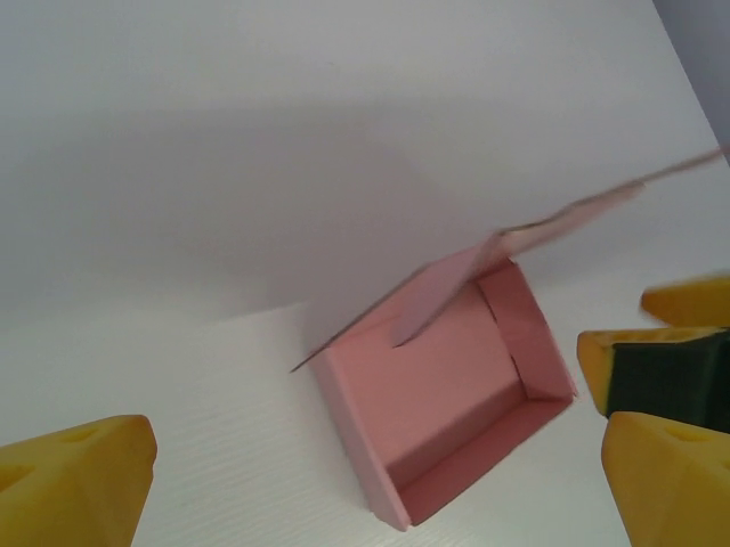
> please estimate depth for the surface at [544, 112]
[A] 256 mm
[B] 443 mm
B
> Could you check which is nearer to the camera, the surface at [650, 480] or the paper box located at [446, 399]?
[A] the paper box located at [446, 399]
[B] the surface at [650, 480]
B
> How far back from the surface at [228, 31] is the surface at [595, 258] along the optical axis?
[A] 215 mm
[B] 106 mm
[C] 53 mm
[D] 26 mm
B
